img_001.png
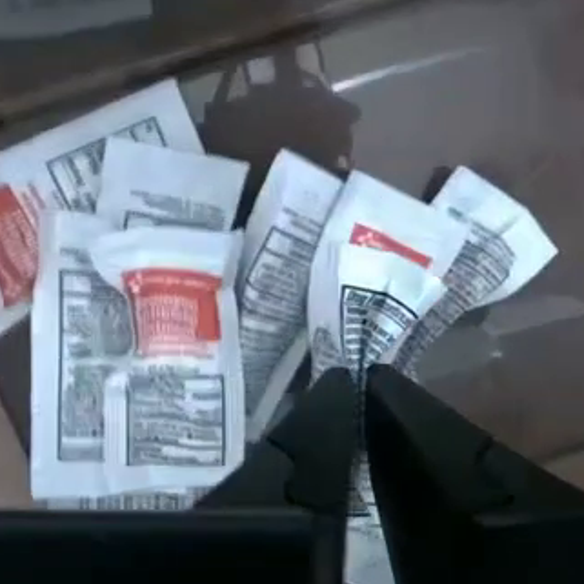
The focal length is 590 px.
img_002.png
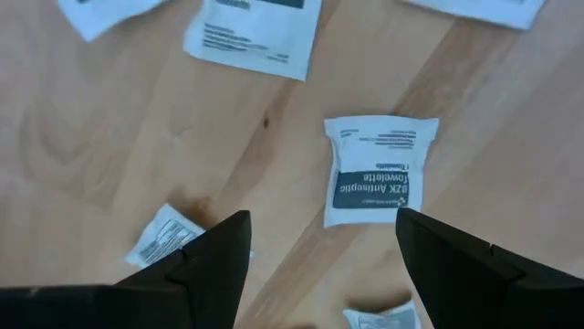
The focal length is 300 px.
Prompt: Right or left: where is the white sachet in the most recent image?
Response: Right

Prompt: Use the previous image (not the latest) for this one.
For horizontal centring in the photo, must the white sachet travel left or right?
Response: Right

